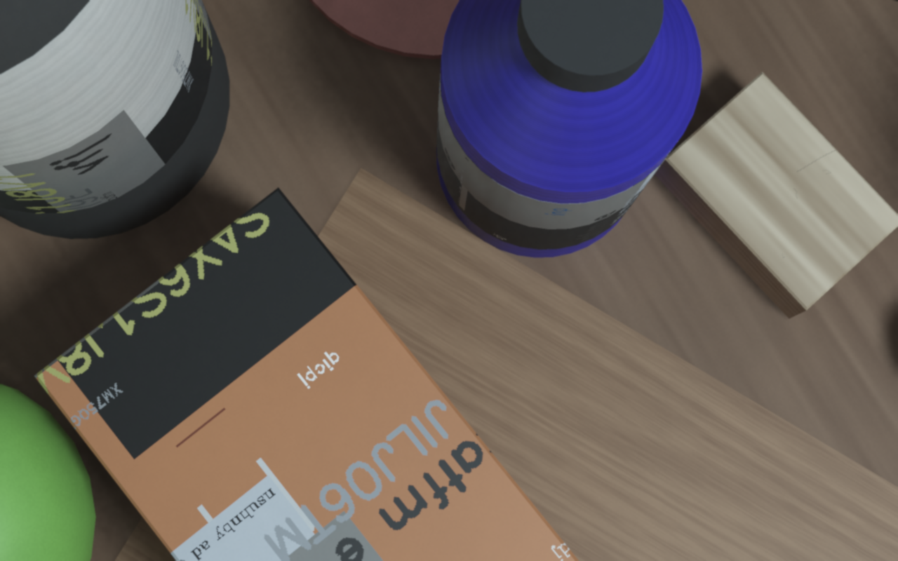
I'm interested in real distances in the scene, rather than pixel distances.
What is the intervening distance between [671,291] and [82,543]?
0.183m

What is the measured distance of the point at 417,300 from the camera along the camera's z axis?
43.4 centimetres

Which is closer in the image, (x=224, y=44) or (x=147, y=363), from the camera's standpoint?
(x=147, y=363)

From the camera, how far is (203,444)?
363 millimetres

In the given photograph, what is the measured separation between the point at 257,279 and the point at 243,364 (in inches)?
0.86

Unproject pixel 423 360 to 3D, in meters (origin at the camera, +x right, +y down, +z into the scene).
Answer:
(-0.008, 0.024, 0.432)

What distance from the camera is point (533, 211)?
37.0cm

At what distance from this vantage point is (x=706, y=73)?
447 mm

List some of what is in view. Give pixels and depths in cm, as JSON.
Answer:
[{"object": "bottle", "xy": [560, 114], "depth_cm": 32.6}]

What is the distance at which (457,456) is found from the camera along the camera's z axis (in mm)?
364

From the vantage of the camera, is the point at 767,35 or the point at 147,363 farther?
the point at 767,35

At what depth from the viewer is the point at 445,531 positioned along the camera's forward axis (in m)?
0.361

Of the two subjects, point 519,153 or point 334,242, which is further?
point 334,242

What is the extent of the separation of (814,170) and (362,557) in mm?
173

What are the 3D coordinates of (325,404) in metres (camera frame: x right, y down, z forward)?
(-0.031, 0.031, 0.365)

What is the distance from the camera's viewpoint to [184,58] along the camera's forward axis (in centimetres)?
36.5

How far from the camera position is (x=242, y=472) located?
362mm

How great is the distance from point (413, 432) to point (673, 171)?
0.117 meters
